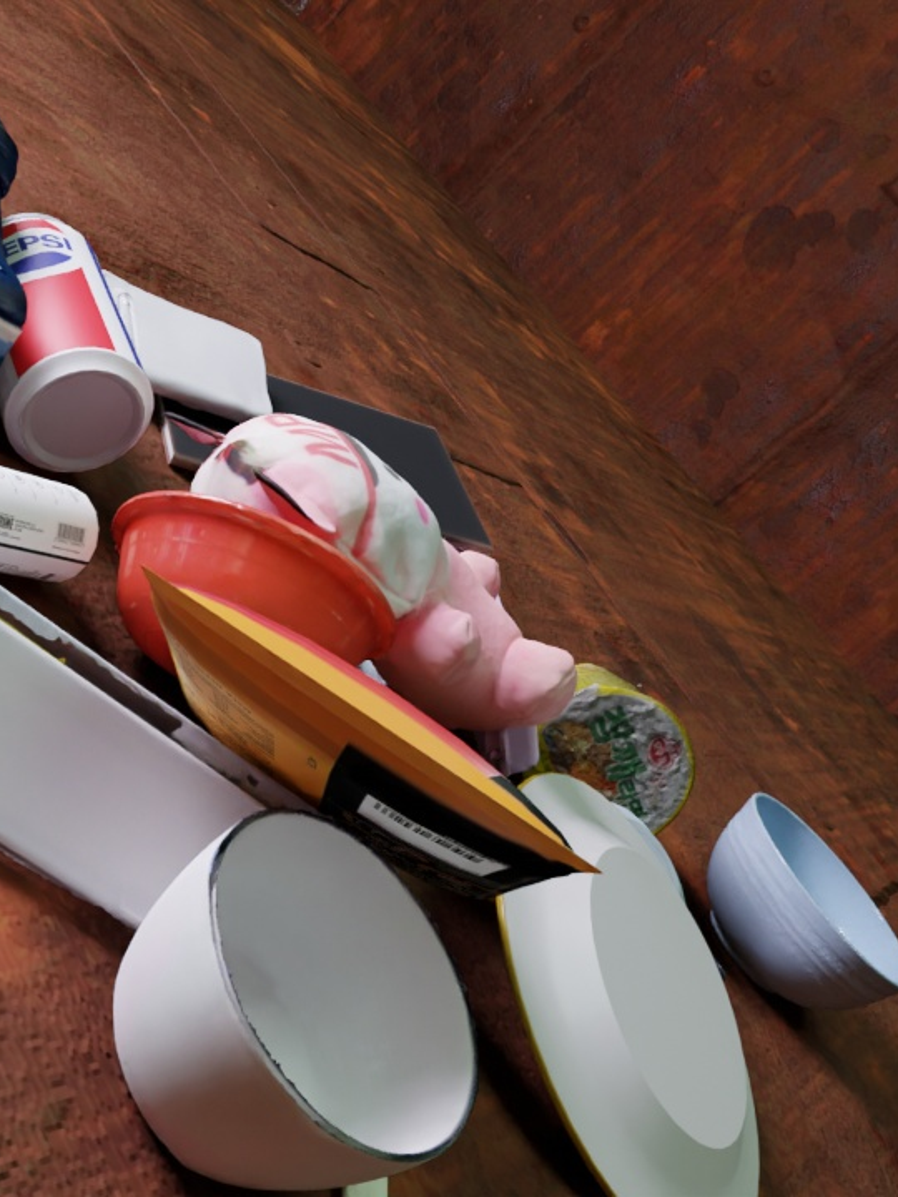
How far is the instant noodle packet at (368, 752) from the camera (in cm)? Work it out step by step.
Edge pixels: (145, 569), (580, 871)
Real size ≈ 19.1 cm
Apparent size = √((580 − 145)² + (871 − 569)²) = 530 px
Focal length ≈ 1530 px
Depth = focal length × real size ÷ apparent size = 1530 × 19.1 ÷ 530 = 55.1 cm
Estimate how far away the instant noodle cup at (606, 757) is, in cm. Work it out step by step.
Edge pixels: (541, 727), (686, 801)
Real size ≈ 9.9 cm
Apparent size = √((686 − 541)² + (801 − 727)²) = 163 px
Depth = focal length × real size ÷ apparent size = 1530 × 9.9 ÷ 163 = 92.9 cm
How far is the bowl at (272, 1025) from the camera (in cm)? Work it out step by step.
Edge pixels: (293, 812), (293, 1192)
Real size ≈ 11.8 cm
Apparent size = 1192 − 812 = 380 px
Depth = focal length × real size ÷ apparent size = 1530 × 11.8 ÷ 380 = 47.5 cm
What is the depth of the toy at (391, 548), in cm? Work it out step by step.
Edge pixels: (235, 428), (552, 720)
Real size ≈ 20.4 cm
Apparent size = √((552 − 235)² + (720 − 428)²) = 431 px
Depth = focal length × real size ÷ apparent size = 1530 × 20.4 ÷ 431 = 72.4 cm
